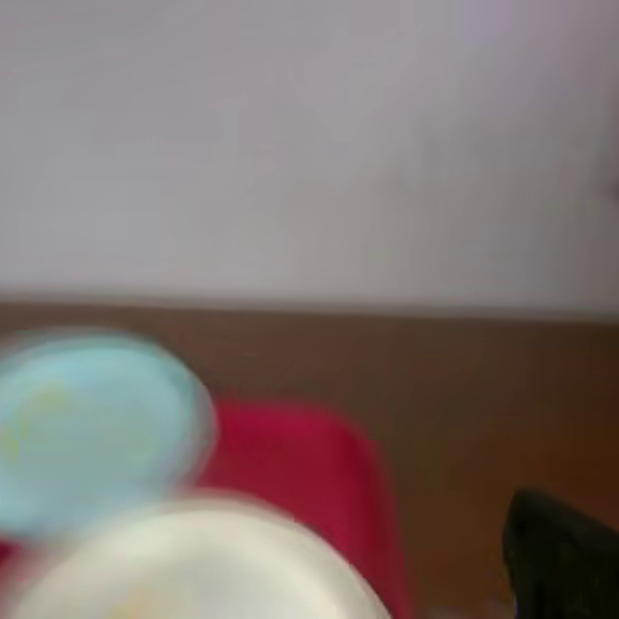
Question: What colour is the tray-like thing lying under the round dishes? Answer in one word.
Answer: Red

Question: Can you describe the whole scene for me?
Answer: It's a blurry view of a brown surface in front of a plain greyish-white background. At the lower left, a pale blue round dish and a cream-white one rest on something red with rounded corners. A dark shape pokes in at the lower right corner.

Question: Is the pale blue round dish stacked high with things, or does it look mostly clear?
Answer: Mostly clear, with faint yellowish patches

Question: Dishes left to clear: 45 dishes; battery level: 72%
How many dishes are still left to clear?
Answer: 45 dishes

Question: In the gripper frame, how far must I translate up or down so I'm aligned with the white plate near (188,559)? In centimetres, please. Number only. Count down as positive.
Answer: 17.9

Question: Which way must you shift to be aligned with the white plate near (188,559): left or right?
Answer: left

